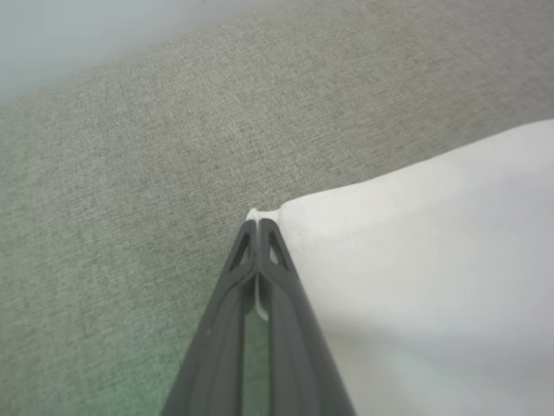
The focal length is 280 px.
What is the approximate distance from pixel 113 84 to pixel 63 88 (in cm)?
2.6

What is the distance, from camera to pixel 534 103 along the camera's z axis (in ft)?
0.387

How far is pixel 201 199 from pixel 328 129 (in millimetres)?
55

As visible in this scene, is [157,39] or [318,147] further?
[157,39]

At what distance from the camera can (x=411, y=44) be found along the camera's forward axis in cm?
12.9

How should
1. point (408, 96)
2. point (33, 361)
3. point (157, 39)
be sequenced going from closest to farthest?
point (33, 361) → point (408, 96) → point (157, 39)

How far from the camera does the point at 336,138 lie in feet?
0.352

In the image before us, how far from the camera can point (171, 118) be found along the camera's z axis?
11.1 cm

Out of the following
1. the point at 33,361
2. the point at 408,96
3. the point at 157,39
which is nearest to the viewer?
the point at 33,361

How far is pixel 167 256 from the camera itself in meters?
0.089

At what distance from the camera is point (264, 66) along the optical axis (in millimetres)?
123

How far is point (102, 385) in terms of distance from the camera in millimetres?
74

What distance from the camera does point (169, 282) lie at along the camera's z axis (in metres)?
0.086

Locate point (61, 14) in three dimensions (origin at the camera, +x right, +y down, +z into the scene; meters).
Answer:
(-0.179, -0.163, 0.214)

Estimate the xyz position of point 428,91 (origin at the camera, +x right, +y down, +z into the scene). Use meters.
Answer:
(0.061, -0.047, 0.118)

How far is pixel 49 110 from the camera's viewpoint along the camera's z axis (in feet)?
0.376

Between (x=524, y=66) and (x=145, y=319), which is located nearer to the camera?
(x=145, y=319)

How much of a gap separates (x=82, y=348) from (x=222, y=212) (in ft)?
0.201

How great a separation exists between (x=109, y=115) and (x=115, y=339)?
0.292 feet

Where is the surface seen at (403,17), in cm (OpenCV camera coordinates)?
(6.0, -9.1, 13.7)

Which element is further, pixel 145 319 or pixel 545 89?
pixel 545 89

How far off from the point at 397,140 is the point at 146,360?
0.114 metres

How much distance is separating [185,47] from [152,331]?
0.124 m
